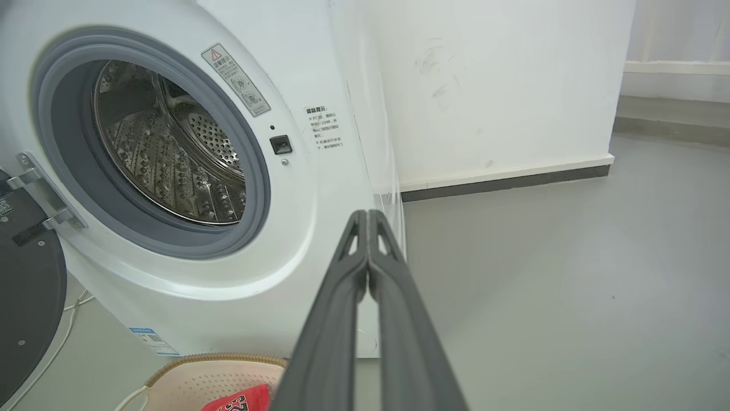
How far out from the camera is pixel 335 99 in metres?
0.291

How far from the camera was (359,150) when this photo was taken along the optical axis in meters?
0.322

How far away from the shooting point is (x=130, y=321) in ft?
1.935

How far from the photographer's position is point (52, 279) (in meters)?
0.426

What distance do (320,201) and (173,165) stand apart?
58.2 cm

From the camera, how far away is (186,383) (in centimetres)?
51.8

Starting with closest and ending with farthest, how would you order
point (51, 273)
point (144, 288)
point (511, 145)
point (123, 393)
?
point (51, 273) → point (144, 288) → point (123, 393) → point (511, 145)

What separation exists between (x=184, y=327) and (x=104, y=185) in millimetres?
318

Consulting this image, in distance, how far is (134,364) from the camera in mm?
701

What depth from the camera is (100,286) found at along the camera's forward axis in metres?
0.529

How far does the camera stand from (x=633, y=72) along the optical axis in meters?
1.203

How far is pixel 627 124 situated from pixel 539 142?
2.067 ft

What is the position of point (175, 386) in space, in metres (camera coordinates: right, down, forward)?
(-0.350, 0.343, 0.506)

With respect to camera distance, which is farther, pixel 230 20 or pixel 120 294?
pixel 120 294

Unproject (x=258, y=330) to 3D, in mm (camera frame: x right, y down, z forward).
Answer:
(-206, 253, 549)

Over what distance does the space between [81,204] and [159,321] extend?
0.921 feet

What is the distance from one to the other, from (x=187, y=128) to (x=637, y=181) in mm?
1363

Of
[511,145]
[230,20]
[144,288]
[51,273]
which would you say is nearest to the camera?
[230,20]

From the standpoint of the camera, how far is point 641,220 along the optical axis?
0.734 m

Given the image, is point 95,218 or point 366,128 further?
point 95,218

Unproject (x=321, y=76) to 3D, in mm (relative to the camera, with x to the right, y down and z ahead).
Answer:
(-42, -125, 280)

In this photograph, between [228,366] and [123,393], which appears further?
[123,393]

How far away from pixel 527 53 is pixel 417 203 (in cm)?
55.6
